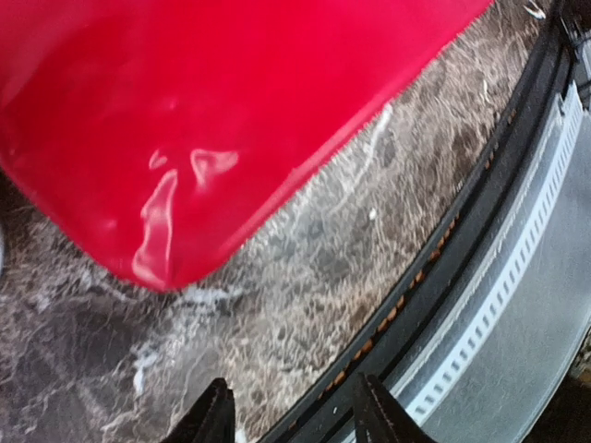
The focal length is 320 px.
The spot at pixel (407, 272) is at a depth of 172 millimeters.
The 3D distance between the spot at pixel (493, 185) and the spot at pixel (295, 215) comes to 153 millimeters.
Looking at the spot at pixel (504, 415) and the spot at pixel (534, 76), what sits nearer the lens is the spot at pixel (534, 76).
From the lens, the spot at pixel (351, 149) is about 146 millimeters away.
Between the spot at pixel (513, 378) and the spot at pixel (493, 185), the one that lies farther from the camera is the spot at pixel (513, 378).
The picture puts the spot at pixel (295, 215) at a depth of 141 millimeters.
